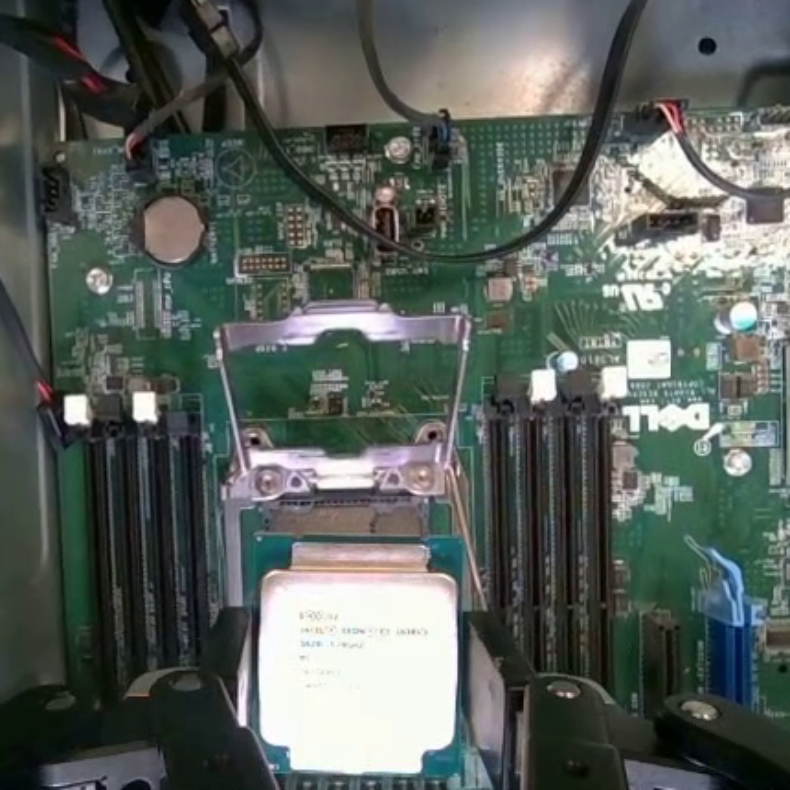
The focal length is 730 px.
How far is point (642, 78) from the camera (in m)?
0.23
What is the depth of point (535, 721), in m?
0.09
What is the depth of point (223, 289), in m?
0.23
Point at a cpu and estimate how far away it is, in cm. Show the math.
Location: (359, 669)
Opposite edges: (356, 773), (358, 538)
Size in pixels = sqrt((358 - 356)^2 + (773 - 538)^2) = 235 px
True size ≈ 4.5 cm
Distance from the camera = focal length * true size / size in pixels = 730 * 4.5 / 235 = 14.0 cm
